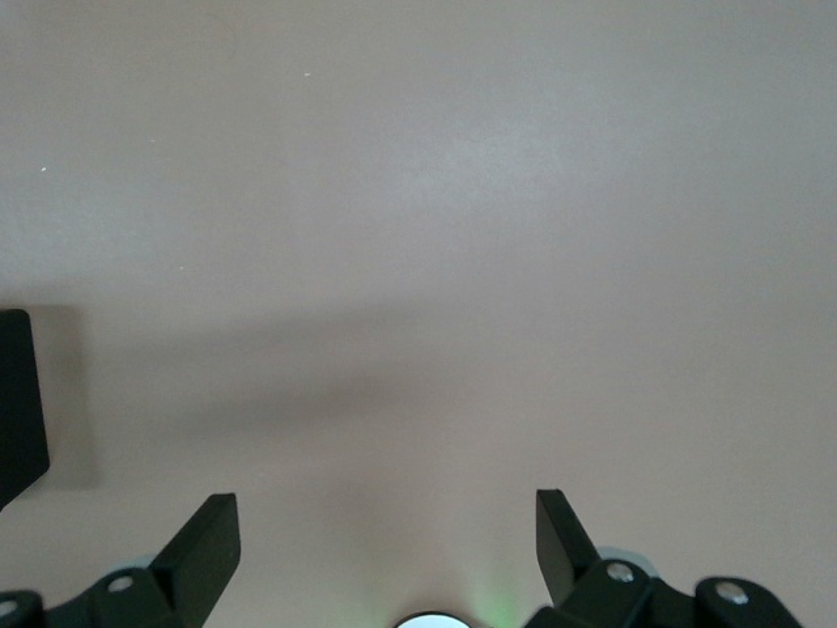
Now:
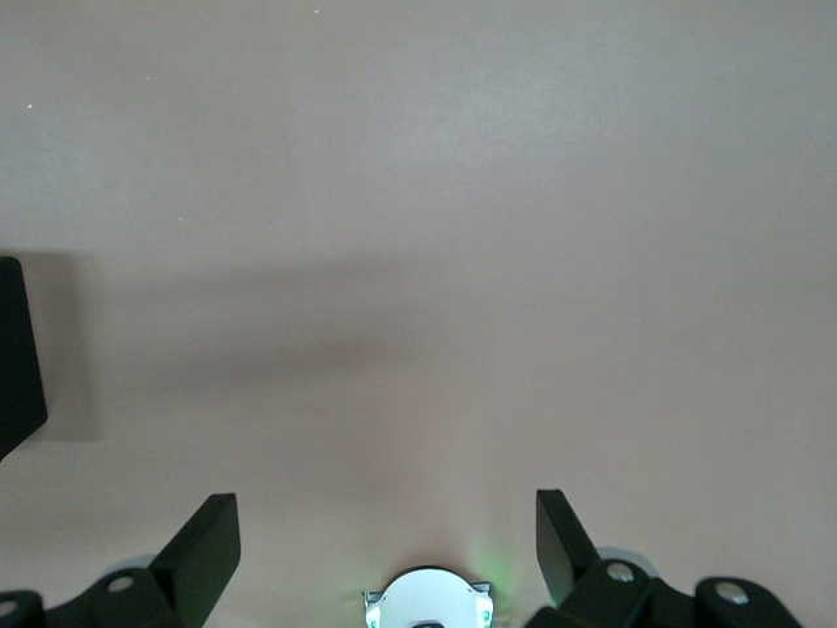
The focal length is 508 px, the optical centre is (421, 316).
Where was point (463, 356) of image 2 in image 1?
[457, 393]
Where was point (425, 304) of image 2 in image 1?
[418, 343]
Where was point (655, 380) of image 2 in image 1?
[650, 411]
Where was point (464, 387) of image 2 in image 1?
[460, 425]
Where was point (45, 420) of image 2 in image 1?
[46, 469]
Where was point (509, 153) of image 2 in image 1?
[492, 196]
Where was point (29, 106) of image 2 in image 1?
[43, 169]
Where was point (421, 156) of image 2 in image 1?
[409, 202]
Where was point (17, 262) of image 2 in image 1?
[25, 314]
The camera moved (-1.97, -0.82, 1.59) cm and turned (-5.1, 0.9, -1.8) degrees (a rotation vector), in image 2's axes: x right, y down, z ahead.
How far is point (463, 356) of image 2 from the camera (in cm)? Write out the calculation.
Match in image 1: (457, 393)
Lens distortion: small
Without the rotation = (457, 393) rotated by (5.1, -0.9, 1.8) degrees = (447, 348)
Disparity in x = 447 - 463 = -16 px
Pixels from centre = 447 - 421 = 26 px
Depth = (focal length * move right - pixels from centre * move ahead) / disparity = (508 * (-1.97) - 26 * 1.59) / (-16) = (-1000.76 - 41.34) / (-16) = -1042.1 / (-16) = 65.1 cm
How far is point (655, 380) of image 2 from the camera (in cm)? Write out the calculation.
Match in image 1: (650, 411)
Lens distortion: small
Without the rotation = (650, 411) rotated by (5.1, -0.9, 1.8) degrees = (635, 371)
Disparity in x = 635 - 655 = -20 px
Pixels from centre = 635 - 421 = 214 px
Depth = (focal length * move right - pixels from centre * move ahead) / disparity = (508 * (-1.97) - 214 * 1.59) / (-20) = (-1000.76 - 340.26) / (-20) = -1341.02 / (-20) = 67.1 cm
